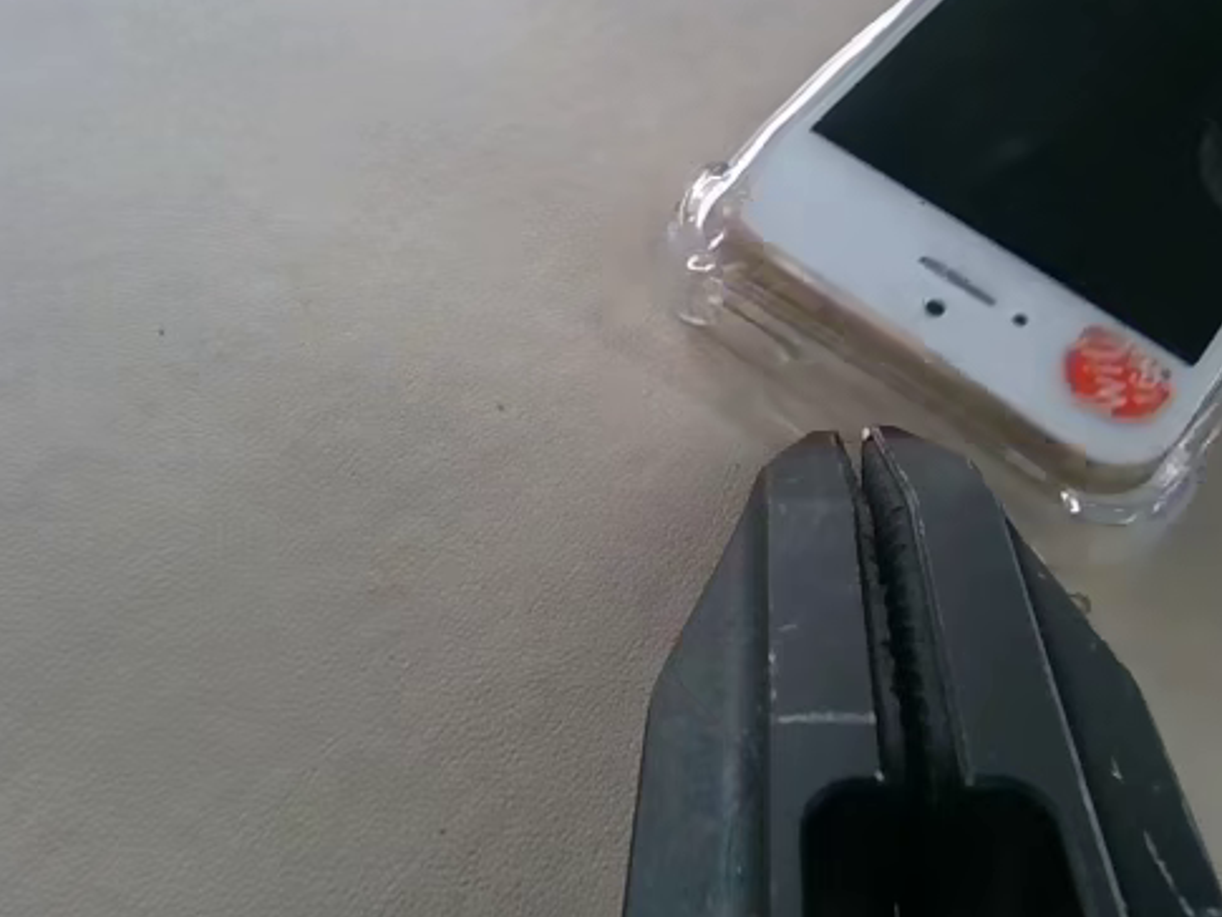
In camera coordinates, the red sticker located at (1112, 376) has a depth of 10 centimetres.
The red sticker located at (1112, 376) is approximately 1 centimetre in width.
